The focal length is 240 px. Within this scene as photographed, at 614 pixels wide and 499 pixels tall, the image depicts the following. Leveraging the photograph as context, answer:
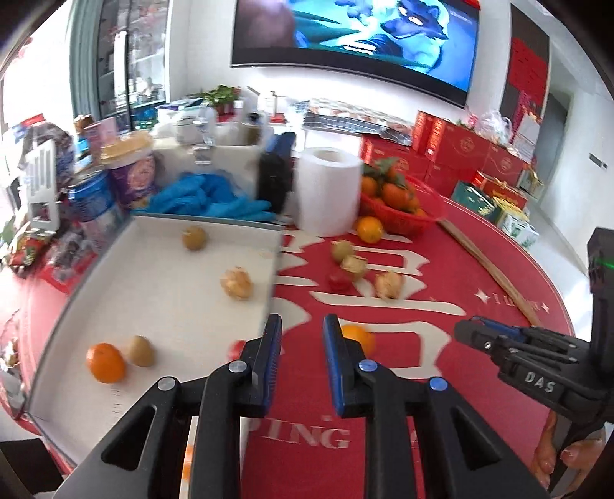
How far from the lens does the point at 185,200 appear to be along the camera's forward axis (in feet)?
0.88

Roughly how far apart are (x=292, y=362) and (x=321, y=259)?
0.13 meters

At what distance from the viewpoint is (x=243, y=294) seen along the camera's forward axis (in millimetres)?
211

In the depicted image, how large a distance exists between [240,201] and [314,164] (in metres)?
0.10

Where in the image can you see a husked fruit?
(237, 283)

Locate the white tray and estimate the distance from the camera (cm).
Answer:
(153, 292), 21.2 cm

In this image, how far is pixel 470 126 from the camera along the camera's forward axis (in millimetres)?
1305

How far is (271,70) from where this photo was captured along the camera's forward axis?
1355mm

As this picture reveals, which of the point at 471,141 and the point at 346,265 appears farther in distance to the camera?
the point at 471,141

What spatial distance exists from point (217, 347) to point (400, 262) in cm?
23.5

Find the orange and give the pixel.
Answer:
[358, 336]

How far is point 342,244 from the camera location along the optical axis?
26.3cm

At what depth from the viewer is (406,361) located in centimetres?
18.9

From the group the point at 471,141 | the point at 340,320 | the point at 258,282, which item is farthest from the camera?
the point at 471,141

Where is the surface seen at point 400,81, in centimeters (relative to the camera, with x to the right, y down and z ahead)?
(73.3, -133.0, 124.9)

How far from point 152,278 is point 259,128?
22.1cm

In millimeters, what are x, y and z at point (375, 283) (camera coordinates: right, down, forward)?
(83, 24, 255)

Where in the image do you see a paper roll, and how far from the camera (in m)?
(330, 192), 0.262 m

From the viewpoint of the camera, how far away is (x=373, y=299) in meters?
0.24

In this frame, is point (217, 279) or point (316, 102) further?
point (316, 102)

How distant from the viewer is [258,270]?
250 millimetres

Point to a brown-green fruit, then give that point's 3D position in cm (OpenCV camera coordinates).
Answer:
(141, 350), at (-12.8, 7.1, 14.8)

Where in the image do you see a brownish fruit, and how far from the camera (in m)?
[194,238], 0.250 m
